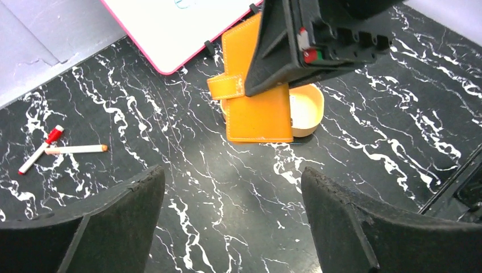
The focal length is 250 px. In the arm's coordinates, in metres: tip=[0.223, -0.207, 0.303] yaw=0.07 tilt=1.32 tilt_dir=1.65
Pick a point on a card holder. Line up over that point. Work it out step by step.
Card holder: at (258, 121)
Where the gripper would land: (241, 224)
Gap right in the picture ≈ 0.020 m
Gap up in the picture ≈ 0.054 m
Picture right, in the arm's axes = (cos(yaw), sin(yaw)) = (cos(0.07), sin(0.07)) = (0.998, 0.070)
Picture up, in the arm's axes = (-sin(yaw), cos(yaw)) = (-0.070, 0.998)
Move = gap right × picture right + gap up × picture up = 0.020 × (0.998, 0.070) + 0.054 × (-0.070, 0.998) = (0.016, 0.055) m
Goal = tip + move = (0.223, -0.207) + (0.016, 0.055) = (0.239, -0.152) m
Length of the move = √(0.016² + 0.055²) = 0.057 m
Lined up already (within 0.02 m)? 0.057 ≥ 0.02, so no
